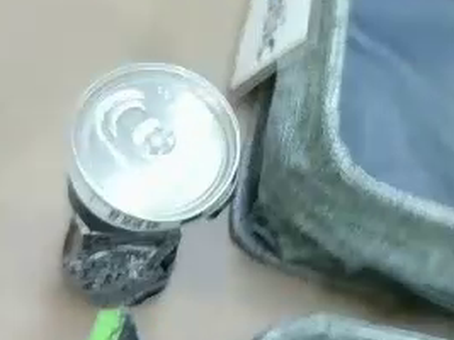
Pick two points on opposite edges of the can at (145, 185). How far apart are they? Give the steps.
True size ~ 5.0 cm
Opposite edges: (68, 180), (231, 191)
Apparent size = sqrt((231 - 68)**2 + (191 - 180)**2) = 163 px
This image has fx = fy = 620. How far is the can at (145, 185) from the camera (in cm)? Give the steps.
Depth = focal length * true size / apparent size = 620 * 5.0 / 163 = 19.0 cm
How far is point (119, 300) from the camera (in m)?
0.276
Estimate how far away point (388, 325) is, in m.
0.311
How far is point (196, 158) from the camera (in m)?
0.192
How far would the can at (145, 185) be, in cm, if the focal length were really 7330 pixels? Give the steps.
Depth = focal length * true size / apparent size = 7330 * 5.0 / 163 = 224.8 cm
